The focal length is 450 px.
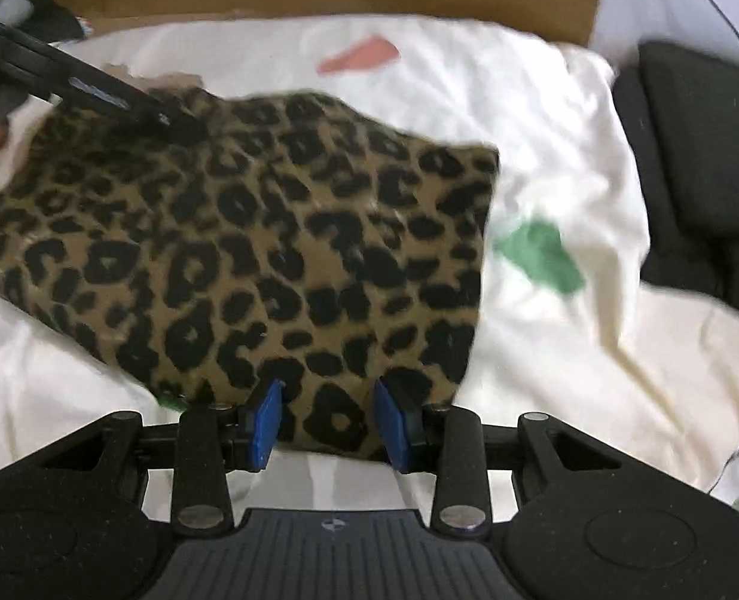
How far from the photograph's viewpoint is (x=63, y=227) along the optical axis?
0.642 ft

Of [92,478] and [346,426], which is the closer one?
[92,478]

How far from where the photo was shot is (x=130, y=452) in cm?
7.1

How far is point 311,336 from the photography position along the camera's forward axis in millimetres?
178

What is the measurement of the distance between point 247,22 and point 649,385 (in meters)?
0.491

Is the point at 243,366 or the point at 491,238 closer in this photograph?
the point at 243,366

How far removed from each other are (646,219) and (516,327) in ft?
0.360

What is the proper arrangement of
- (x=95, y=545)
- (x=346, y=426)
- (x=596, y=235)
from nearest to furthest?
(x=95, y=545), (x=346, y=426), (x=596, y=235)

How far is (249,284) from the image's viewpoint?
0.190m

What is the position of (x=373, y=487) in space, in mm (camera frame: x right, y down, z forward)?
(2, 72, 160)

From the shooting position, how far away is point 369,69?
33.2cm

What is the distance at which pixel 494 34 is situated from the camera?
0.338 metres

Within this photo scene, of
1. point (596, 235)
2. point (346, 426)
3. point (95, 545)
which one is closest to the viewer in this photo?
point (95, 545)

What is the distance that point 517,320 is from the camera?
19.0 centimetres

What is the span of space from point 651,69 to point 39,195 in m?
0.452

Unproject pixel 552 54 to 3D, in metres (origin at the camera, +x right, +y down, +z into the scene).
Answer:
(0.169, -0.218, 0.335)

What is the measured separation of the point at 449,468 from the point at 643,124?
0.299 m

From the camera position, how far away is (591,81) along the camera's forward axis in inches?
12.02

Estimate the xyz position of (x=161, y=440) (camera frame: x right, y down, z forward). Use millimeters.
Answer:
(-41, 28, 79)

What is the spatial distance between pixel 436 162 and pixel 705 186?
166 mm

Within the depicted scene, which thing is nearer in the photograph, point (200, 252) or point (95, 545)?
point (95, 545)

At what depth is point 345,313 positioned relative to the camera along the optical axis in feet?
0.599

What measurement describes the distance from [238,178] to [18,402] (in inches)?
6.58
